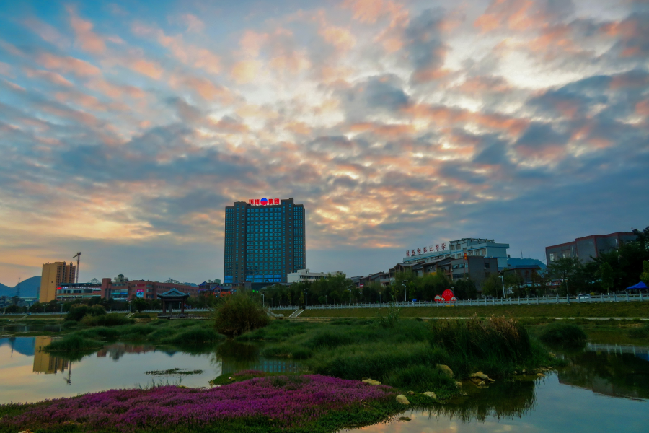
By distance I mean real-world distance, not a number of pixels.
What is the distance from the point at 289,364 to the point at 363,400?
10169 mm

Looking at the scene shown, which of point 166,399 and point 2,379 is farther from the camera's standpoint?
point 2,379

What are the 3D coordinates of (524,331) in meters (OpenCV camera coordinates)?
(8.25, 4.74, 16.75)

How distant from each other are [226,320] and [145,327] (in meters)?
12.1

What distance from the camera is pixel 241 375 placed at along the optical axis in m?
15.5

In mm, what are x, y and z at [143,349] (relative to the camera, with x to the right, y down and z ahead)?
(-13173, 9703, 29641)

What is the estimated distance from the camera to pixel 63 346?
29250mm

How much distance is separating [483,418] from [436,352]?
202 inches

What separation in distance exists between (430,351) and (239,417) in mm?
8022

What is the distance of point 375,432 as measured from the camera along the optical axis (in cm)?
857

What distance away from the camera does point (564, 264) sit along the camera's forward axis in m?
68.4

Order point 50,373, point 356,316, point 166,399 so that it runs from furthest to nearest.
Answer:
point 356,316 > point 50,373 > point 166,399

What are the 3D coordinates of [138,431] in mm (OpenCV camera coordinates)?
(-3820, 4396, 8328)

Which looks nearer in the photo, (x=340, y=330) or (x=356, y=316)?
(x=340, y=330)

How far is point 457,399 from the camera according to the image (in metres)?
11.3

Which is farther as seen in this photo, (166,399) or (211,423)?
(166,399)

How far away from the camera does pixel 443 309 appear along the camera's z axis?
2277 inches

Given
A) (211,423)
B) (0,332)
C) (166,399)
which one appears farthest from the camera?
(0,332)

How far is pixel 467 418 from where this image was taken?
31.0ft

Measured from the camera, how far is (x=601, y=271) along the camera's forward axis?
50375mm

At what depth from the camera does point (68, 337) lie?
30.2 m

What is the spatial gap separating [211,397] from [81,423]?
3.11 meters

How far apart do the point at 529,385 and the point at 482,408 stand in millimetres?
3659
